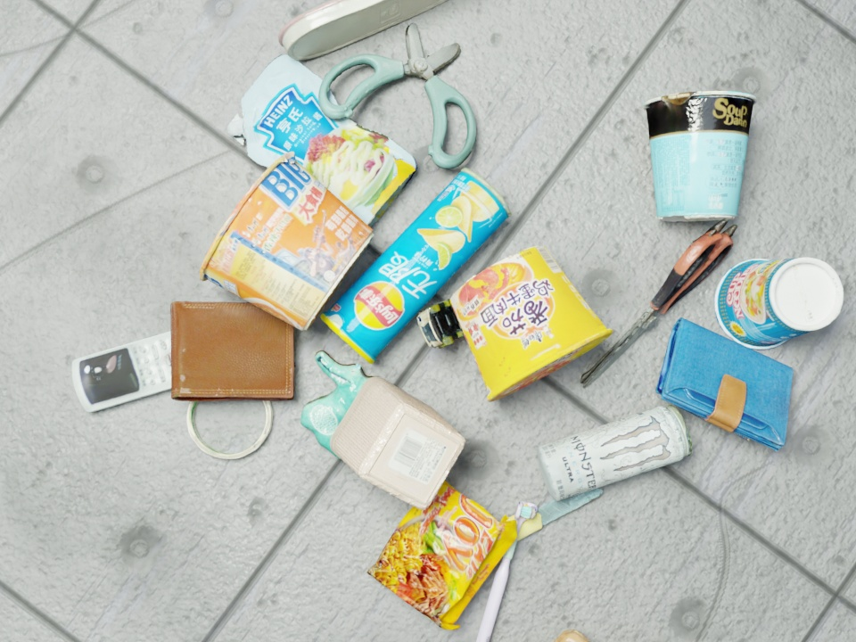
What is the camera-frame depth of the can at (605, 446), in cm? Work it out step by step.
Opposite edges: (545, 475), (686, 428)
True span across the view ≈ 15.1 cm
Span in pixels = √((686 − 545)² + (475 − 428)²) = 149 px
Focal length ≈ 820 px
Depth = focal length × true span ÷ span in pixels = 820 × 15.1 ÷ 149 = 83.1 cm
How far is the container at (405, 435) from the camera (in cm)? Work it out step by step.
Opposite edges: (345, 413), (448, 475)
True span across the view ≈ 11.6 cm
Span in pixels = √((448 − 345)² + (475 − 413)²) = 120 px
Depth = focal length × true span ÷ span in pixels = 820 × 11.6 ÷ 120 = 79.3 cm
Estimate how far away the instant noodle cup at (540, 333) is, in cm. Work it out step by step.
Opposite edges: (487, 397), (612, 330)
True span across the view ≈ 13.9 cm
Span in pixels = √((612 − 487)² + (397 − 330)²) = 142 px
Depth = focal length × true span ÷ span in pixels = 820 × 13.9 ÷ 142 = 80.3 cm
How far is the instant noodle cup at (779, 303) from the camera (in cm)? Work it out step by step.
Opposite edges: (714, 303), (843, 303)
True span across the view ≈ 12.8 cm
Span in pixels = 843 − 714 = 129 px
Depth = focal length × true span ÷ span in pixels = 820 × 12.8 ÷ 129 = 81.4 cm
